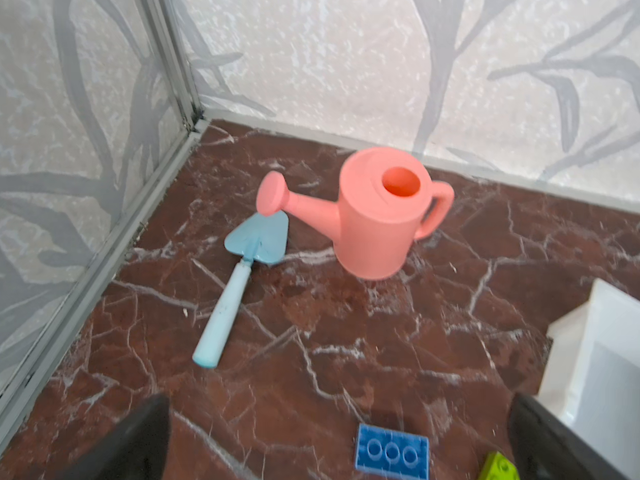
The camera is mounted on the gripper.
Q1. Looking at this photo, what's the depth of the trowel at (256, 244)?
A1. 40.9 cm.

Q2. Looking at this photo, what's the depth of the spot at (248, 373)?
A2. 36.5 cm.

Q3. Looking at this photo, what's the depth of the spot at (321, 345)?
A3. 38.0 cm.

